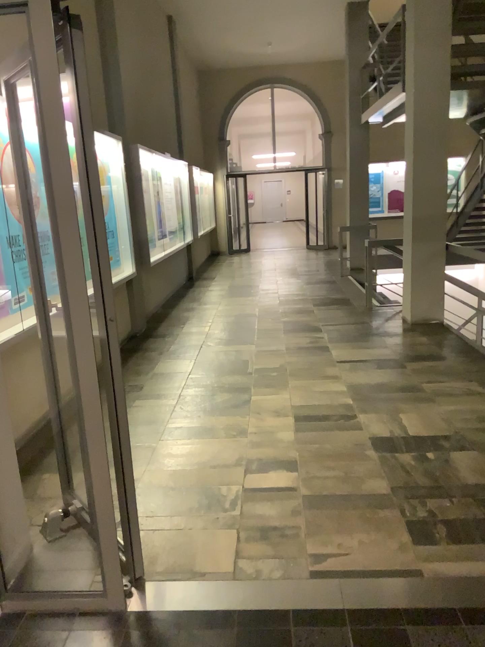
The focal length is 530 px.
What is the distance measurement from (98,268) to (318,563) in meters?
1.47

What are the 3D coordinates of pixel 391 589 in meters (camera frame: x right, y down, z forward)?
(0.57, 1.04, 2.04)

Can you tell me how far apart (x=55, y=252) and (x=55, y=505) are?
1.35 metres

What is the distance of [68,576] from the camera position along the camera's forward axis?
2184 millimetres

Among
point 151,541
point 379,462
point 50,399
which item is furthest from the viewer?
point 379,462

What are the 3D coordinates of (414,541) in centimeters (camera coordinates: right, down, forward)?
(75, 97, 231)

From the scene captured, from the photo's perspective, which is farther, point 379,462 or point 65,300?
point 379,462

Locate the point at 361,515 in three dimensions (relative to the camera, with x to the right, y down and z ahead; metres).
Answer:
(0.56, 0.93, 2.51)

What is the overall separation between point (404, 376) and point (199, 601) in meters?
2.86

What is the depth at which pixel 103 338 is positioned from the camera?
6.37 ft

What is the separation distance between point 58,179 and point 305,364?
343 cm

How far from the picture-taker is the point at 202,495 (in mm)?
2779

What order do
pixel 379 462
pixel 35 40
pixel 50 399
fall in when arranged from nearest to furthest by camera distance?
pixel 35 40 < pixel 50 399 < pixel 379 462

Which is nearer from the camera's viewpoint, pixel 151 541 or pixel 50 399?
pixel 50 399

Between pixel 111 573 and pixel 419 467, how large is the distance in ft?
5.62

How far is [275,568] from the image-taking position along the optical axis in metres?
2.17

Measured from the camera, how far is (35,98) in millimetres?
1640

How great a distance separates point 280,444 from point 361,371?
4.95ft

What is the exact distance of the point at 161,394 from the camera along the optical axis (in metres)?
4.28

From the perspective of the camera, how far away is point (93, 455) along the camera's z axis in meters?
1.91

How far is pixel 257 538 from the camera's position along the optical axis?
238 centimetres

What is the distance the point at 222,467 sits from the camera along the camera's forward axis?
3057 millimetres
